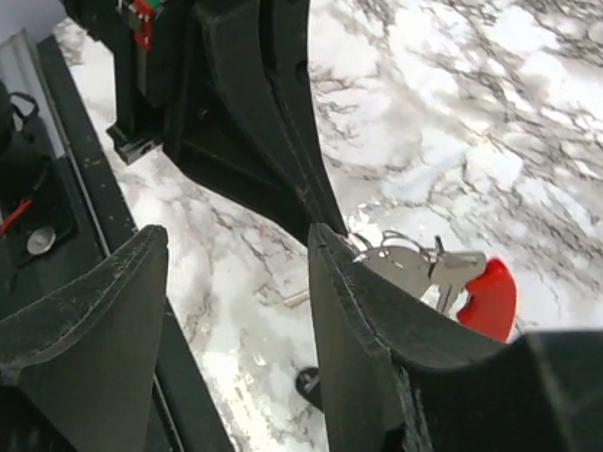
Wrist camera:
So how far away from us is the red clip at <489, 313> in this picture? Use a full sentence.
The distance between the lens and the red clip at <489, 313> is 25.7 cm.

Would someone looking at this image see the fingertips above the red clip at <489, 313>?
Yes.

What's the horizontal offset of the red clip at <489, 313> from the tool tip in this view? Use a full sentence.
Seen from the wrist camera, the red clip at <489, 313> is offset from the fingertips by 11.1 cm right.

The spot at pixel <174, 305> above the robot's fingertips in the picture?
No.

